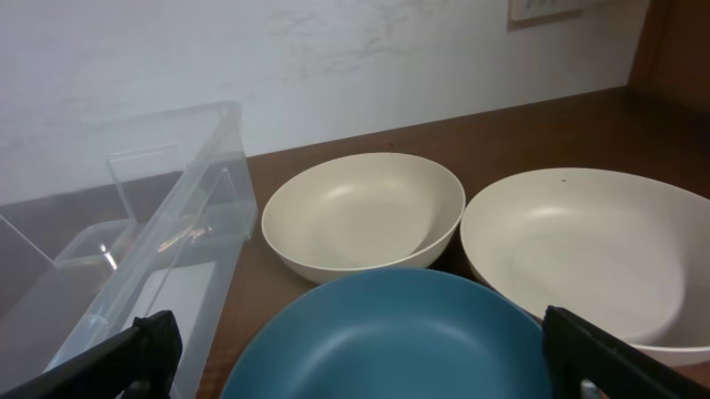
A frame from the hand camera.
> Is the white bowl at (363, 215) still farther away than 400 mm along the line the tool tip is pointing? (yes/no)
No
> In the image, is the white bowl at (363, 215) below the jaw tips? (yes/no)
No
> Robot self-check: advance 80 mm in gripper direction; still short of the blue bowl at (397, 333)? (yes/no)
Yes
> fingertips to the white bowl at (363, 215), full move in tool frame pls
Right 11 mm; down 123 mm; forward 305 mm
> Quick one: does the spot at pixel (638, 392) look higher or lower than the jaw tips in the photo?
Lower
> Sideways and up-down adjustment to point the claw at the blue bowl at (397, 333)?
Right 34 mm; down 136 mm
